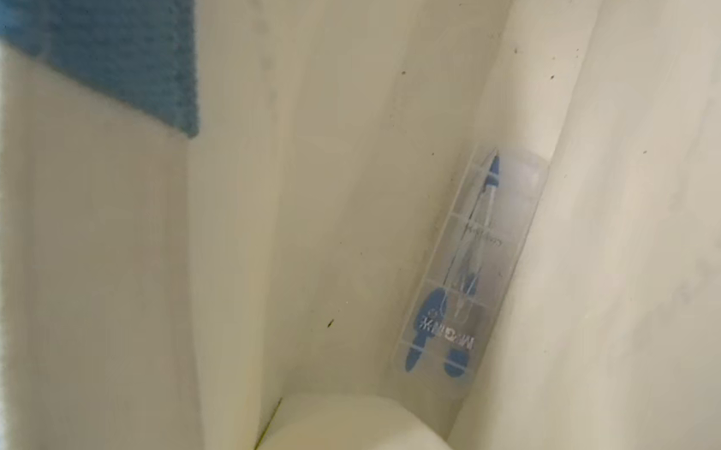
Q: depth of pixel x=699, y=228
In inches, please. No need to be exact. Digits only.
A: 5
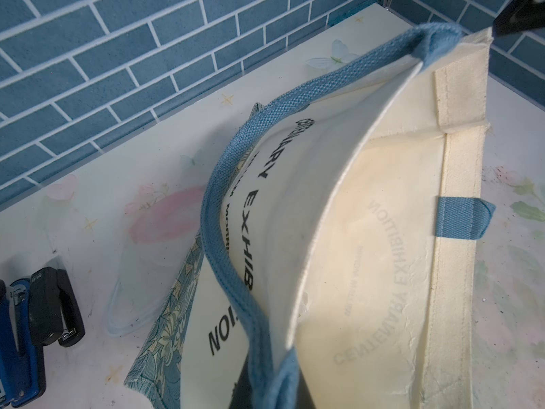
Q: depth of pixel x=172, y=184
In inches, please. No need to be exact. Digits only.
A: 16
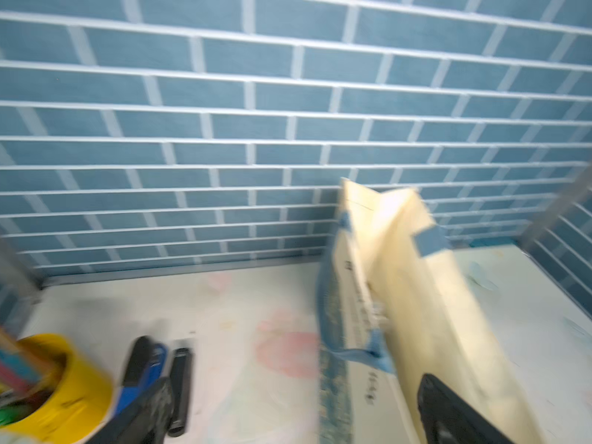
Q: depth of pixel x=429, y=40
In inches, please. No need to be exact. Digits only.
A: 14
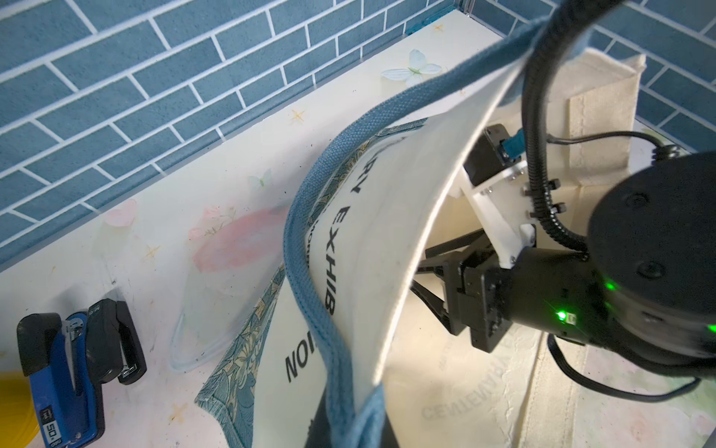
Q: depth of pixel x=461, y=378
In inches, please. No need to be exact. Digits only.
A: 10
